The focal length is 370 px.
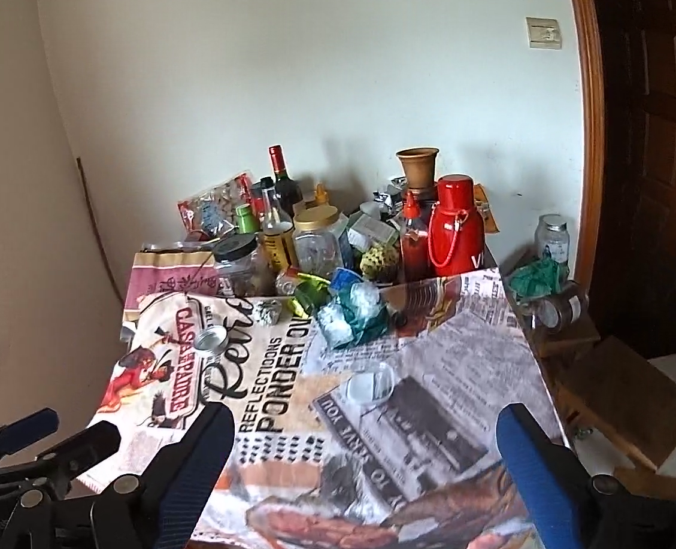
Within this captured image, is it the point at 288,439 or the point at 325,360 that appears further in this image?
the point at 325,360

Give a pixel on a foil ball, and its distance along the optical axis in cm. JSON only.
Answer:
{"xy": [267, 311], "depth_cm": 67.1}

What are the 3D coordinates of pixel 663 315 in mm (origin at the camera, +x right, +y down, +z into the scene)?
(1620, 155, 1304)

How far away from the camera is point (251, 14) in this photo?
75.1cm

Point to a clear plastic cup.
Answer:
[372,384]

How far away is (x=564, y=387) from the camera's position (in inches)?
27.75

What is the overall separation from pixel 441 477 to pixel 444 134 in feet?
2.593

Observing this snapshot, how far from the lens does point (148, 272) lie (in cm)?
80.7

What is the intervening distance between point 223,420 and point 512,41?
98.0 centimetres

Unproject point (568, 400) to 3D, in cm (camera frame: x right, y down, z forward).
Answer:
(53.2, 28.1, 69.7)

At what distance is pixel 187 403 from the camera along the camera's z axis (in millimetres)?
544

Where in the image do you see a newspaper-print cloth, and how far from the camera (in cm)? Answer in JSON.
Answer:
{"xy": [278, 395], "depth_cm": 52.3}

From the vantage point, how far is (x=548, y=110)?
77.6 cm

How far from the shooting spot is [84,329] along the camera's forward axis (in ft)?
3.257

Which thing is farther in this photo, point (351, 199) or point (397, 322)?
point (351, 199)

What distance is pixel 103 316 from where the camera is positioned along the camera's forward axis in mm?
1092

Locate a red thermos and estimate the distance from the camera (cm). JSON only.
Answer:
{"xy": [457, 227], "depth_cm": 60.3}

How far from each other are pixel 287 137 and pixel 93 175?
2.246 ft

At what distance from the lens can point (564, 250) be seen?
0.875 meters

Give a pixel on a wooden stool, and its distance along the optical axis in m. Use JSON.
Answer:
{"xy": [625, 395], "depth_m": 0.625}

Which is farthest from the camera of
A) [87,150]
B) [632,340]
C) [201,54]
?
[632,340]

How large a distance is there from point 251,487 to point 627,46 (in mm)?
2078

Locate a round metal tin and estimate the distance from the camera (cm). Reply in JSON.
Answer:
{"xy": [212, 339], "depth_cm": 67.6}
